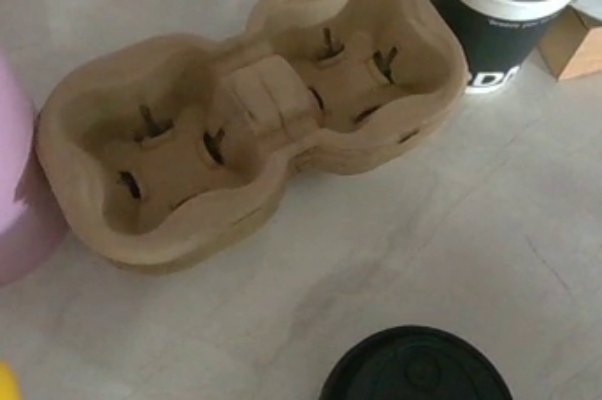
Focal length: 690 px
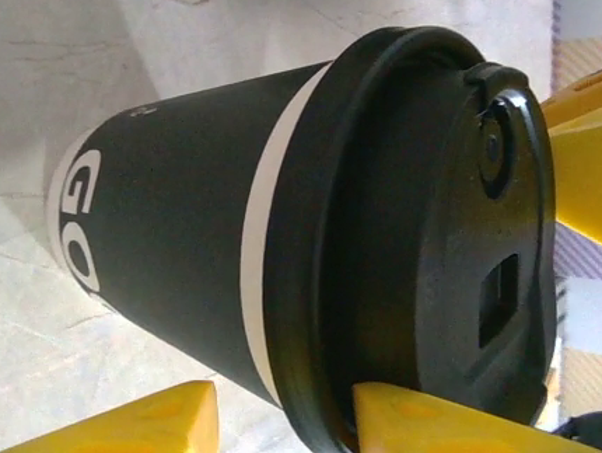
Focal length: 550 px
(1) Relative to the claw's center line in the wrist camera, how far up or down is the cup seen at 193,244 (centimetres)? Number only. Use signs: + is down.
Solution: -2.2
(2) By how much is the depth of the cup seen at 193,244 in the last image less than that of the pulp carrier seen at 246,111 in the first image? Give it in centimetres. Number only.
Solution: 24.6
